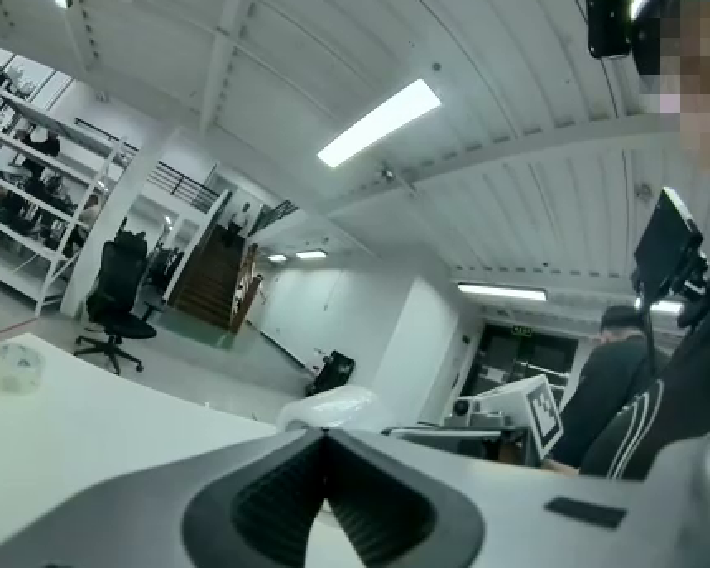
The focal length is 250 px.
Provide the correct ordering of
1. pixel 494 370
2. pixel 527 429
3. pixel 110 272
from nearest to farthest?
pixel 527 429 < pixel 110 272 < pixel 494 370

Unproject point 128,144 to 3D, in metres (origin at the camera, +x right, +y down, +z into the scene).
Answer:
(-3.894, -2.592, 3.109)

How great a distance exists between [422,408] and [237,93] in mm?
3078

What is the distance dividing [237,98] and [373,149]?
973mm

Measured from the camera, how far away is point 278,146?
177.5cm

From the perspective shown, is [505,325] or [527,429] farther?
[505,325]

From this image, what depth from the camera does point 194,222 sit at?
4014 millimetres

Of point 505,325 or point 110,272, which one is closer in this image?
point 110,272

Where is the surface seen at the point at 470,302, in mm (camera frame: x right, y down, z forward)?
(1306, 190, 2716)

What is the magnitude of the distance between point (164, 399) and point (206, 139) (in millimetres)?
2111

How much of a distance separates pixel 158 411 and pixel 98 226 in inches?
76.04

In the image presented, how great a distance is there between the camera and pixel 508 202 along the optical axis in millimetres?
1382

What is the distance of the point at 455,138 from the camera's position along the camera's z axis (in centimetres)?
116.0

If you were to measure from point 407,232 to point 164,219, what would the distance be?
4.346 meters

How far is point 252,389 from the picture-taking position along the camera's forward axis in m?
1.885

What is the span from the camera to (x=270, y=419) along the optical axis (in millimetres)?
1529

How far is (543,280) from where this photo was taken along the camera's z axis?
1818mm

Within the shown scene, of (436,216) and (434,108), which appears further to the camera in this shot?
(436,216)

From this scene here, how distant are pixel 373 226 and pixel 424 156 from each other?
1029 mm

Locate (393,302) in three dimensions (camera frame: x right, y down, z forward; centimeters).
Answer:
(34.6, 16.2, 225.6)

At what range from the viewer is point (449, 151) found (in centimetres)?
125.6

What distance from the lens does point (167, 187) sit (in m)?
3.760

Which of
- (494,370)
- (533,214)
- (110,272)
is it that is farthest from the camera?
(494,370)
